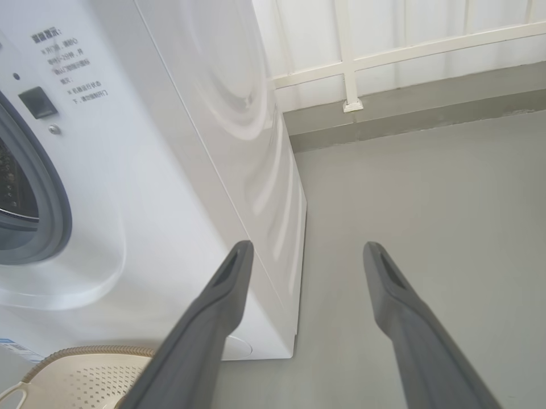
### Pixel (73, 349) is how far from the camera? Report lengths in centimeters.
46 centimeters

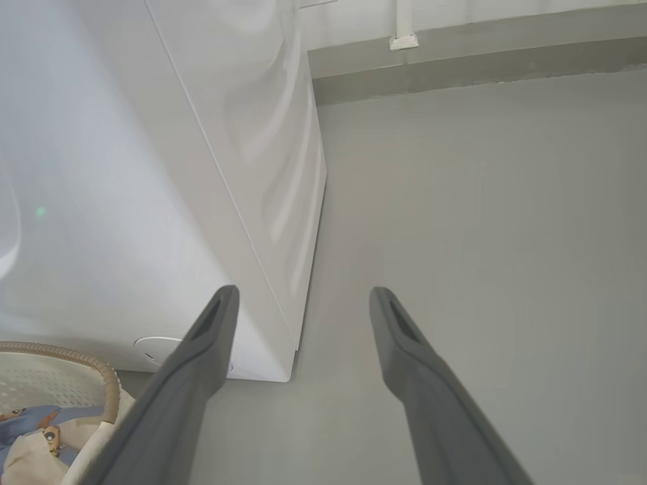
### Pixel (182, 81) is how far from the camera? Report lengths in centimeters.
19 centimeters

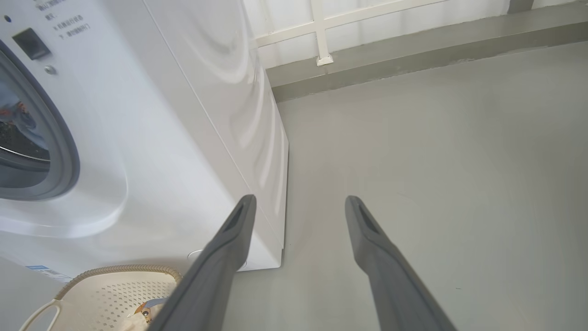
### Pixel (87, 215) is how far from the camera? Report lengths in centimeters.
36 centimeters

